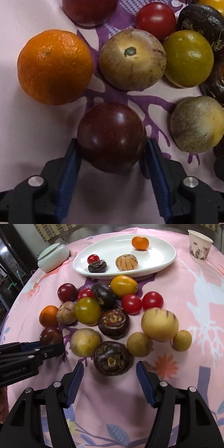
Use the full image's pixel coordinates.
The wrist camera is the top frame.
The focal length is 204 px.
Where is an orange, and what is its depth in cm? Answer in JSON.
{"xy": [56, 66], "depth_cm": 10.3}
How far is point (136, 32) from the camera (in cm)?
12.1
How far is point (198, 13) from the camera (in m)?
0.132
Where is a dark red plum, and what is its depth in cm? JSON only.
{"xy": [112, 136], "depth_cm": 9.6}
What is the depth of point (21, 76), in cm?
10.5
